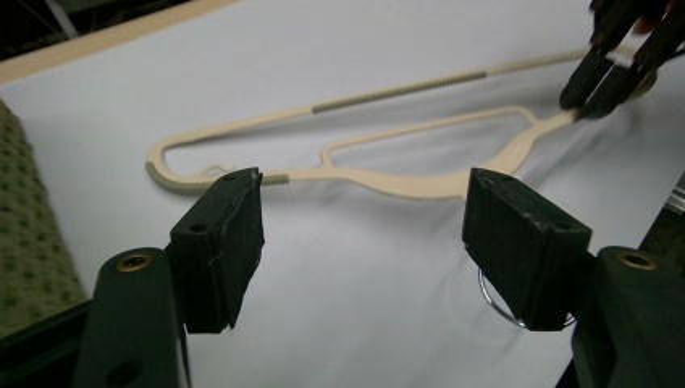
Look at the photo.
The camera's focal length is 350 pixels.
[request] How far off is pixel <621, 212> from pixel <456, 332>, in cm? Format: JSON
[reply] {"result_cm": 15.6}
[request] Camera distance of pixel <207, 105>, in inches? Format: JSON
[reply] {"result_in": 12.7}
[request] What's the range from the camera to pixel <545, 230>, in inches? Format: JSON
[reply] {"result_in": 2.9}
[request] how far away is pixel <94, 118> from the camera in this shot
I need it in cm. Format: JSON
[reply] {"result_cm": 31.2}
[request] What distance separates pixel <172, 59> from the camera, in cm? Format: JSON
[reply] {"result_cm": 37.6}
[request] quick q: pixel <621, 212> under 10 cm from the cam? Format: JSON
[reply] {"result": false}
